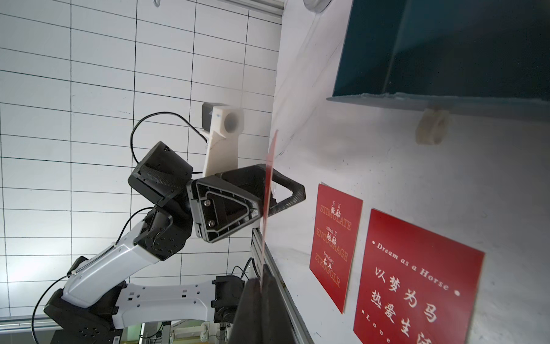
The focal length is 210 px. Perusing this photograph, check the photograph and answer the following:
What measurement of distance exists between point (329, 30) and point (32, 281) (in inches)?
41.07

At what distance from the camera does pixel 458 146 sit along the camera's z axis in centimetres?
16.6

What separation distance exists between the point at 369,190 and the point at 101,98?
0.77 m

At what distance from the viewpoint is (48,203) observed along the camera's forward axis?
0.58 metres

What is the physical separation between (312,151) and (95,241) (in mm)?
740

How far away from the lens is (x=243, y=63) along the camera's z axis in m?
0.70

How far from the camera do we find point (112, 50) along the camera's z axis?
23.12 inches

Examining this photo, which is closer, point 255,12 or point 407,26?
point 407,26

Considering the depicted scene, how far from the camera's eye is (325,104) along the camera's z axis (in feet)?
1.19

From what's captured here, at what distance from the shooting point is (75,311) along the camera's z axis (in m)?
0.34

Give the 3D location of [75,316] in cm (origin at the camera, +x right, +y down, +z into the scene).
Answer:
(-35.2, 23.8, 33.7)

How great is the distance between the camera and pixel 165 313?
1.342 feet

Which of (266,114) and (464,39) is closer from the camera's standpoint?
(464,39)

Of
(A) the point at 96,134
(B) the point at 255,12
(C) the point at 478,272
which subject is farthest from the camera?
(B) the point at 255,12

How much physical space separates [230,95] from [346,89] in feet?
1.83

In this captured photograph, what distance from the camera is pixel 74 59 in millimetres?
562

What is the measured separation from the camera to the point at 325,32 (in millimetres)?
386

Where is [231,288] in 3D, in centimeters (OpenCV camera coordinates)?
(-10.0, 24.7, 45.8)

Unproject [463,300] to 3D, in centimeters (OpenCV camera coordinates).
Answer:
(13.3, 8.5, 15.3)

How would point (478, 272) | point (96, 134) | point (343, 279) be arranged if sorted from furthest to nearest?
point (96, 134) > point (343, 279) > point (478, 272)

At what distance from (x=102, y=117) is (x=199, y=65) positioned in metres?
0.34

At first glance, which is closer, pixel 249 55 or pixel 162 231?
pixel 162 231

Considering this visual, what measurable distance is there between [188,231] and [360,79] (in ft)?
0.99
